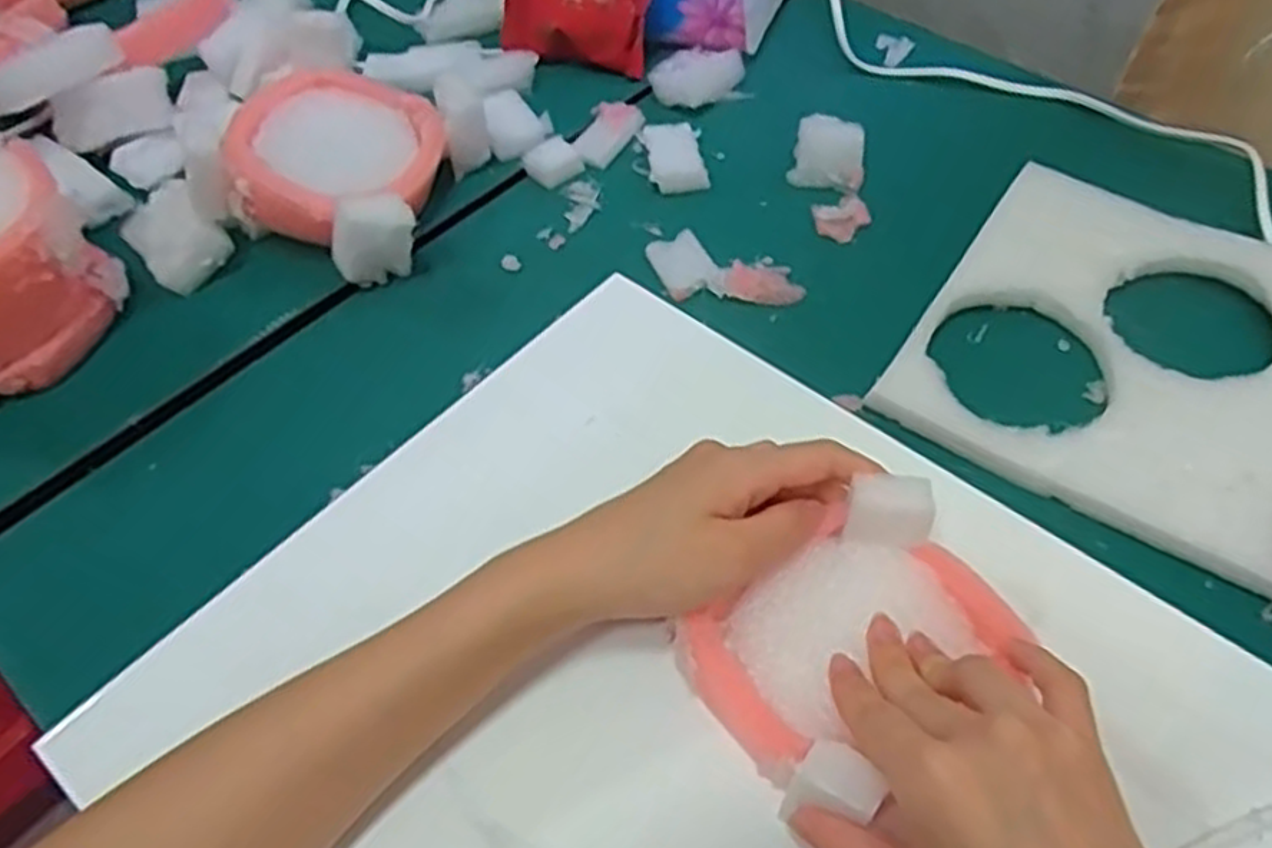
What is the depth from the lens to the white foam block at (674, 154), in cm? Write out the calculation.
Edges: (666, 124), (682, 193)
True size across the view ≈ 4.0 cm
Size in pixels = √((682 - 666)² + (193 - 124)²) = 71 px
Focal length ≈ 970 px
Depth = focal length × true size / size in pixels = 970 × 4.0 / 71 = 54.6 cm
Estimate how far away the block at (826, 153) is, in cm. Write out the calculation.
Edges: (824, 114), (824, 189)
True size across the view ≈ 4.1 cm
Size in pixels = 189 - 114 = 75 px
Depth = focal length × true size / size in pixels = 970 × 4.1 / 75 = 53.0 cm
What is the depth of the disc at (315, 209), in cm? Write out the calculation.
Edges: (220, 152), (446, 152)
True size across the view ≈ 11.9 cm
Size in pixels = 446 - 220 = 226 px
Depth = focal length × true size / size in pixels = 970 × 11.9 / 226 = 51.1 cm
